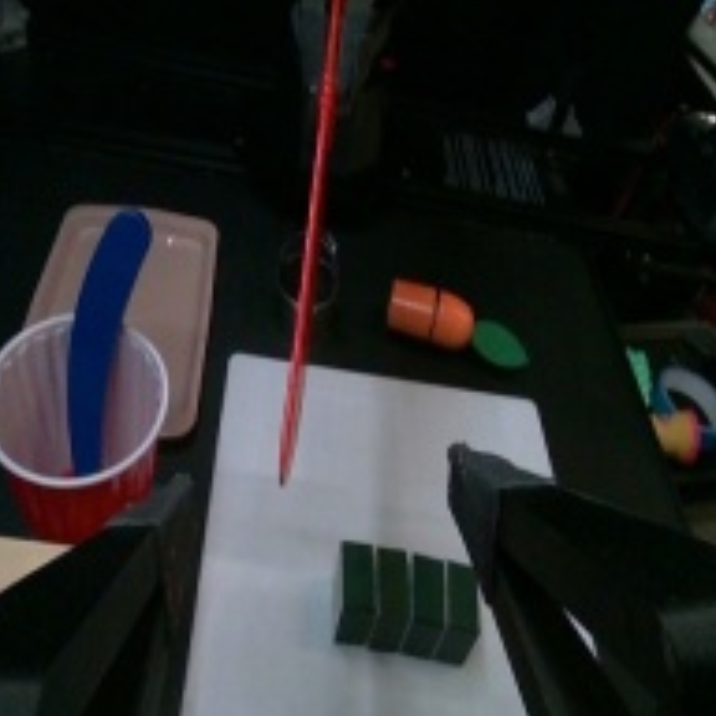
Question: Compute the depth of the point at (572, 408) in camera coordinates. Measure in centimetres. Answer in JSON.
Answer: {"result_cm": 59.9}

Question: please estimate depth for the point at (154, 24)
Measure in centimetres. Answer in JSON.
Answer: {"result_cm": 85.2}

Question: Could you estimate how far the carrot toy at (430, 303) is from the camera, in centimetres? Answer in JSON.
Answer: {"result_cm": 59.0}

